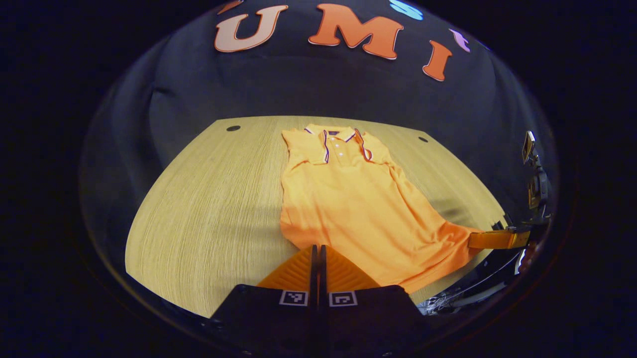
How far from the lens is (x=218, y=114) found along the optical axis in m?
0.572

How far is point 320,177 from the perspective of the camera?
0.336m

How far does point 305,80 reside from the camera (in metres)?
0.522

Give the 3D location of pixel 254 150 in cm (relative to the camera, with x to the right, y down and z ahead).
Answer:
(-17.3, -9.7, 40.4)

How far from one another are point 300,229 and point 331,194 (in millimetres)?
99

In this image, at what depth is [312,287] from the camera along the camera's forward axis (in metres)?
0.079

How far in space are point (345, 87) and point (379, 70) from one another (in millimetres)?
181

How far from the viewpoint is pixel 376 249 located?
214 mm

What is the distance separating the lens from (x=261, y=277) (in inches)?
6.73

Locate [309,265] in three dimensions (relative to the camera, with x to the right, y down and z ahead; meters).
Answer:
(-0.006, 0.073, 0.108)

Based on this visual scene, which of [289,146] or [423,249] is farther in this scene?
[289,146]

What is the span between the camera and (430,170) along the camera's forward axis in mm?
407

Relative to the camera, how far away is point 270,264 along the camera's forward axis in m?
0.190

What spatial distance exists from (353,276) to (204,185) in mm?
340

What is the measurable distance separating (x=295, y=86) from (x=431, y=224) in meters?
0.689

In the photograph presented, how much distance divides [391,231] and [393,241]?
22mm

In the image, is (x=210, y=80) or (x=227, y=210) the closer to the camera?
(x=227, y=210)

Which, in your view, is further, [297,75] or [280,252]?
[297,75]

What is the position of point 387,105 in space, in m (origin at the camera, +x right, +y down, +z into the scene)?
(0.328, -0.407, 0.608)

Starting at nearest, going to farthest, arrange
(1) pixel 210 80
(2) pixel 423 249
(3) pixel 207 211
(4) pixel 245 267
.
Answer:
(4) pixel 245 267, (2) pixel 423 249, (3) pixel 207 211, (1) pixel 210 80

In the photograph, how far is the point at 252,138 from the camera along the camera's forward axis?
0.457m

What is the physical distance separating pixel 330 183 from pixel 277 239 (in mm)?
165

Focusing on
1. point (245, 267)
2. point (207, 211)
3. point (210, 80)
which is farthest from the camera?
point (210, 80)
